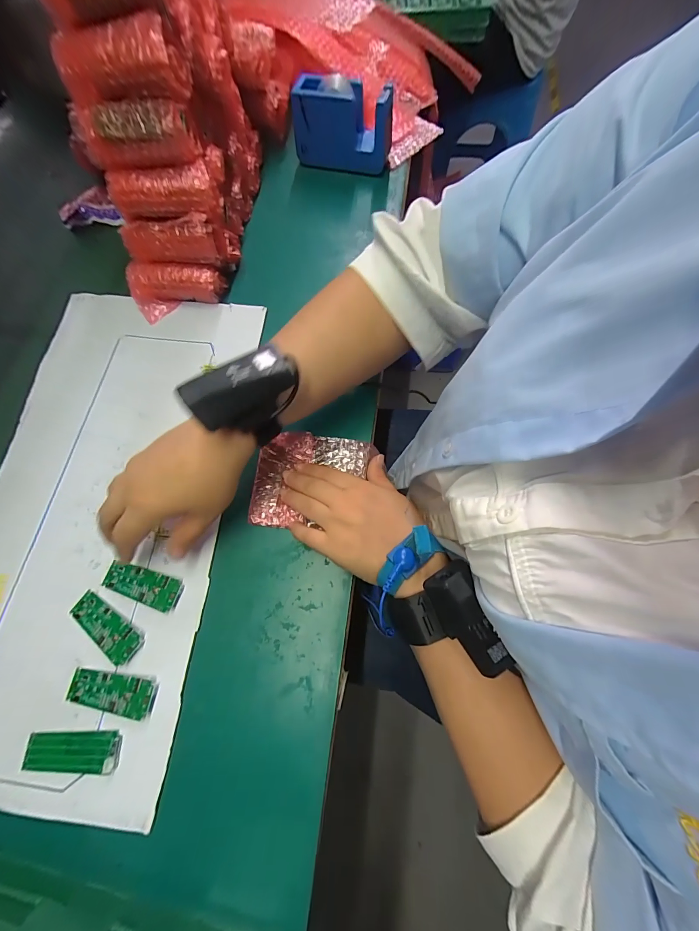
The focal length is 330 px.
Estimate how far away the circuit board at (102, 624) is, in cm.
28.9
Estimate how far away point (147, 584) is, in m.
0.297
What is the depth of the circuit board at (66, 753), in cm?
26.0
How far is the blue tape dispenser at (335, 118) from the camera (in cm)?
46.0
